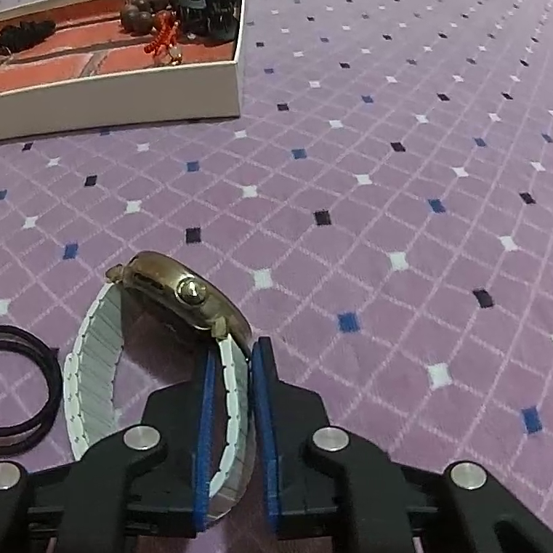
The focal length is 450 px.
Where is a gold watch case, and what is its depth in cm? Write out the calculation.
Pixel: (153, 275)
Edges: (128, 262), (251, 333)
Span in pixels = √((251 - 128)² + (333 - 262)²) = 142 px
Actual span ≈ 4.0 cm
Depth = focal length · actual span / span in pixels = 450 · 4.0 / 142 = 12.7 cm
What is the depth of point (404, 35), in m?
0.320
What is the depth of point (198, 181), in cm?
20.9
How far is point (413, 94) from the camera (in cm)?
25.3
